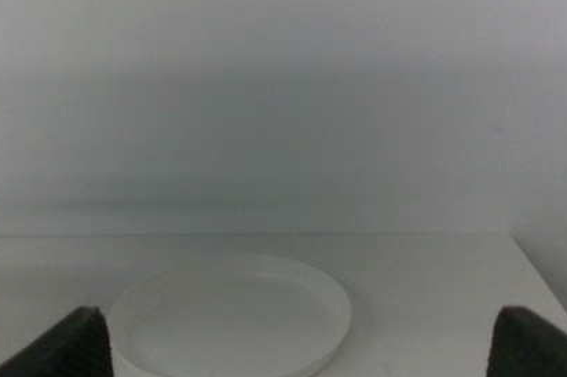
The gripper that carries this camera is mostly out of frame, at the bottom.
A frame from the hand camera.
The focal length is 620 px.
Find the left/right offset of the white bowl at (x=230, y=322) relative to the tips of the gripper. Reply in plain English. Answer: For the white bowl at (x=230, y=322): 3.5 centimetres left.
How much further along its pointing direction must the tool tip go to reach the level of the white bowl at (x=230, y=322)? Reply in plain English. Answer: 33.1 centimetres or so.
